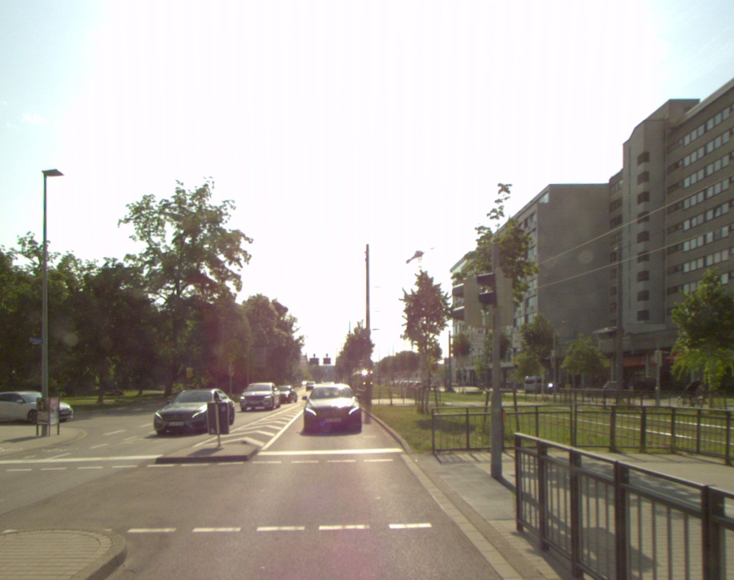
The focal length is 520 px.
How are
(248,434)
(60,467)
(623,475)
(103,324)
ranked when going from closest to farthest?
(623,475), (60,467), (248,434), (103,324)

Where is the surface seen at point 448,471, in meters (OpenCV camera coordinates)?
(1.40, 3.20, 8.88)

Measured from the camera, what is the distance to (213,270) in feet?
180

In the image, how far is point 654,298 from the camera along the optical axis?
77299mm

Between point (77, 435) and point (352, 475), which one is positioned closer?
point (352, 475)

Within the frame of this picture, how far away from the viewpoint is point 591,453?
10.3 metres

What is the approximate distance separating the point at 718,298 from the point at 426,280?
12.0m

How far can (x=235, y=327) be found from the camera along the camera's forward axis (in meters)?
49.8

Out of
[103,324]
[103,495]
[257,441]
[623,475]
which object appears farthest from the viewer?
[103,324]

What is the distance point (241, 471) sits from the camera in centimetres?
914

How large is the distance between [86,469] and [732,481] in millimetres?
11607

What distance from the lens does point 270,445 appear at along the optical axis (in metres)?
13.0

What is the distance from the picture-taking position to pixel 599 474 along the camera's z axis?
8523 mm

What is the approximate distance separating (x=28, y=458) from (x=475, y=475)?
10911mm

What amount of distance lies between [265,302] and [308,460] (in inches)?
2060

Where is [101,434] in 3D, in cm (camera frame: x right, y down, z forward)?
(-955, 507, 1725)

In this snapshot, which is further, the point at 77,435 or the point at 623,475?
the point at 77,435

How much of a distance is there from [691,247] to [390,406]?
61528 mm

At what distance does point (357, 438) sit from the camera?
560 inches

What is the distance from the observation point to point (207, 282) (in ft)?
156

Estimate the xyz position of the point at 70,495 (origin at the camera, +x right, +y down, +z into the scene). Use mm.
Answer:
(-4638, 3139, 7285)

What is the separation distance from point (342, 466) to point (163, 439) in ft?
27.0

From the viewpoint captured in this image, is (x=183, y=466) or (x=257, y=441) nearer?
(x=183, y=466)
